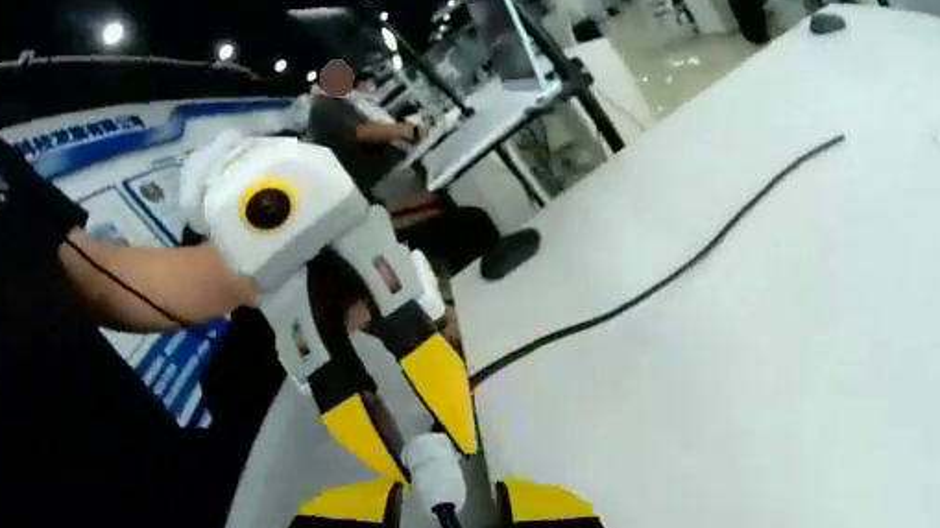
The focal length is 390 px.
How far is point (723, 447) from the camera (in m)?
0.178
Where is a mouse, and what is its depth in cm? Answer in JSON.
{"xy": [516, 248], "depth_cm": 52.2}
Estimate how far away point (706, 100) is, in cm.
47.3
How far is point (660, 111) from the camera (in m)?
2.212
